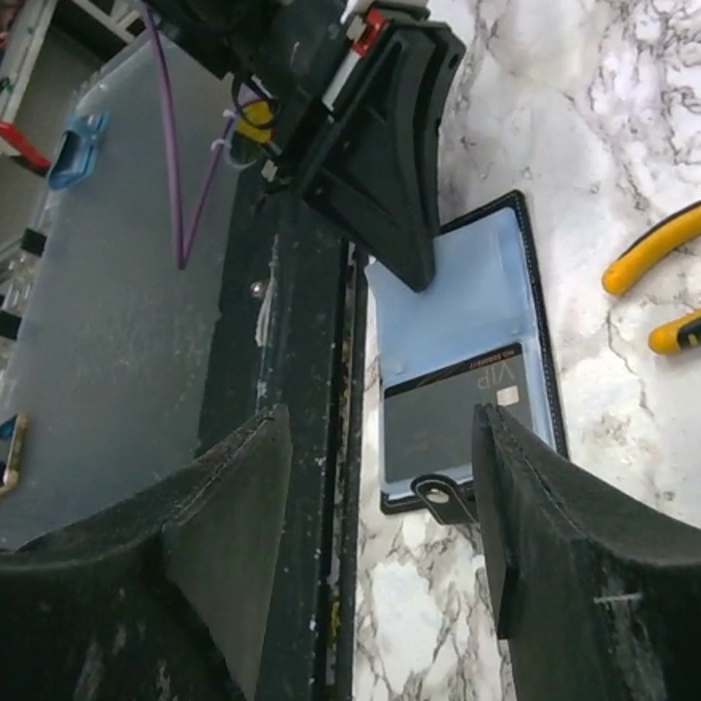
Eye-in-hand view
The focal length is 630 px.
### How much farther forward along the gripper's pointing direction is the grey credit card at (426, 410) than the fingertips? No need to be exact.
10 cm

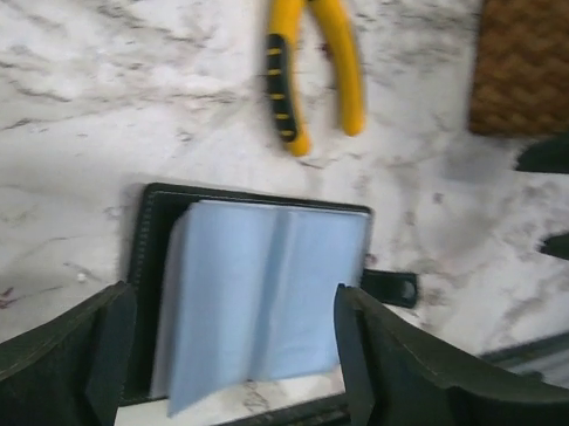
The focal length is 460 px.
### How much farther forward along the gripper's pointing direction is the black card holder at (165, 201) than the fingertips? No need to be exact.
6 cm

